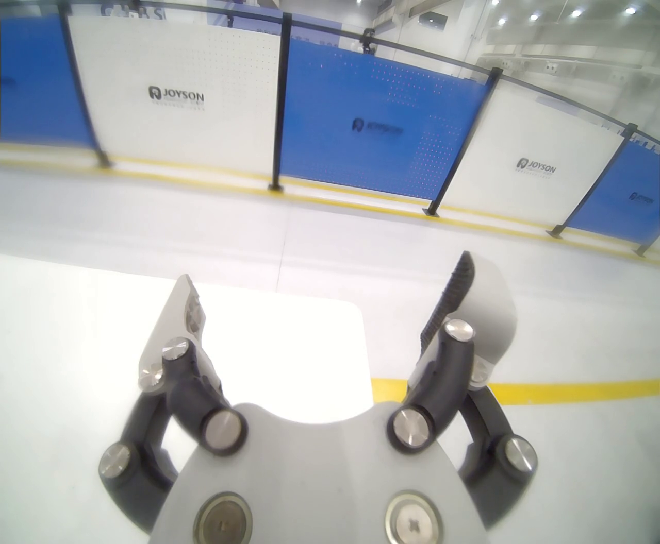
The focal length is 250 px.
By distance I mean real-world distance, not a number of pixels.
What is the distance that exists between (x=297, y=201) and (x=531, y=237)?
7.100ft

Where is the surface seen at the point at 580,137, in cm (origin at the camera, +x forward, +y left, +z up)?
(191.5, -212.8, 105.9)

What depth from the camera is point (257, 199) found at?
1.904 meters

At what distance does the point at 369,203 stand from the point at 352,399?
196.0 centimetres

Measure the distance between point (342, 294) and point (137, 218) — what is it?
4.552 ft

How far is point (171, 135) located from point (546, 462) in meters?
2.955

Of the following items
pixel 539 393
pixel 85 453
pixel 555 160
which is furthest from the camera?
pixel 555 160

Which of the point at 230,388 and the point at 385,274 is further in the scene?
the point at 385,274

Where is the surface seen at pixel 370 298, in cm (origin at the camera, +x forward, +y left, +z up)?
(138.2, -24.2, -19.3)

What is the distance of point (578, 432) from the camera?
1028 mm

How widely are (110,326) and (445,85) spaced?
7.336ft

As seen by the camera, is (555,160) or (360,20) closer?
(360,20)

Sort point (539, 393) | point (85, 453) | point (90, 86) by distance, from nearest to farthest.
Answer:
point (85, 453), point (539, 393), point (90, 86)

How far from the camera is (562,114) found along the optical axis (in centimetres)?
180.7

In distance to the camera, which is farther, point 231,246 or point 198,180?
point 198,180

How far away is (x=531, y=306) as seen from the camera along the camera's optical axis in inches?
61.32

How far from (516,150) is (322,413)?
257.9 centimetres

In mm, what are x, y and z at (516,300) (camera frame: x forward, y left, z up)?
(1581, -1236, -240)

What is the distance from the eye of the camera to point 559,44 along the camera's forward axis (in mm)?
1768

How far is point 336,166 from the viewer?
2.064 metres

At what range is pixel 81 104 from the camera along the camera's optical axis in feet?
5.583

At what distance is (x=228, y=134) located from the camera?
1885 millimetres

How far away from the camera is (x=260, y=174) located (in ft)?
6.892
